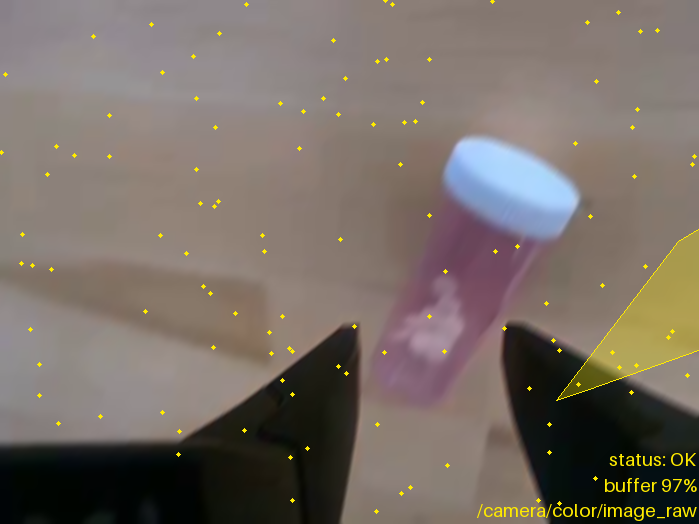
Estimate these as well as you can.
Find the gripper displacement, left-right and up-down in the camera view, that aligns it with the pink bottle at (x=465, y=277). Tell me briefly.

Move 7 millimeters to the right and 12 millimeters up.

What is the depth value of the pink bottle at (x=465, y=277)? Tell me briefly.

Roughly 115 millimeters from the viewpoint.

